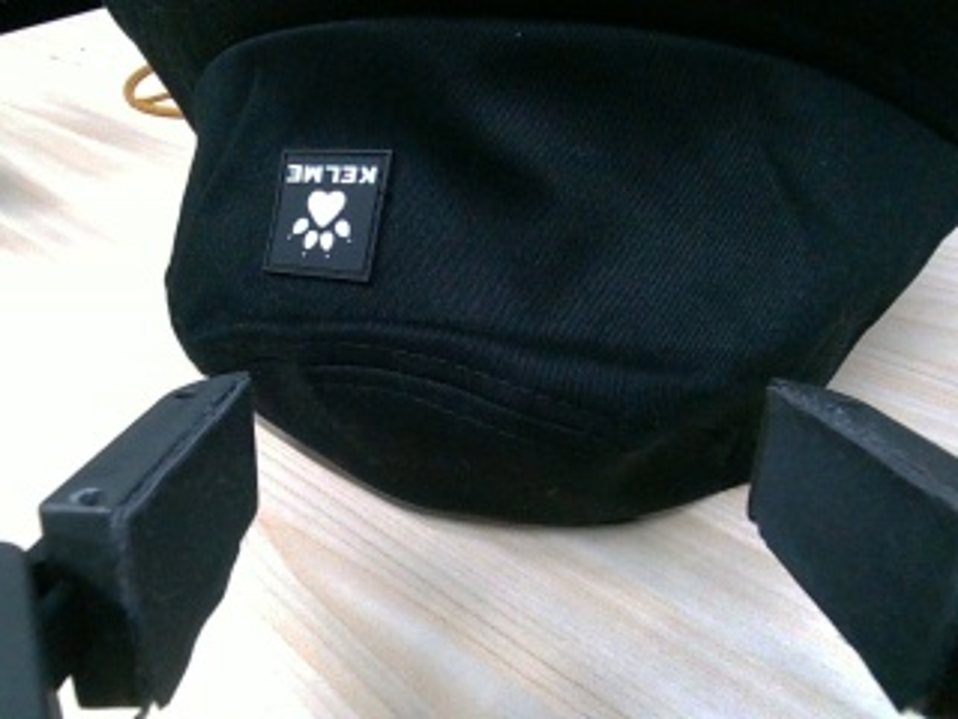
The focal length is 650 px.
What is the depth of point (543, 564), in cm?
16.1
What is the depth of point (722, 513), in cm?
16.7
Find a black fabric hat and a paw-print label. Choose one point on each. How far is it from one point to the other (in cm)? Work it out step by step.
Black fabric hat: at (561, 217), depth ≈ 13.9 cm
Paw-print label: at (330, 187), depth ≈ 15.3 cm
Offset in the image plane ≈ 5.3 cm
Depth offset = 15.3 - 13.9 = 1.4 cm
Distance = √(offset in the image plane² + depth offset²) = √(5.3² + 1.4²) = 5.5 cm
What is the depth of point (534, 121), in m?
0.139
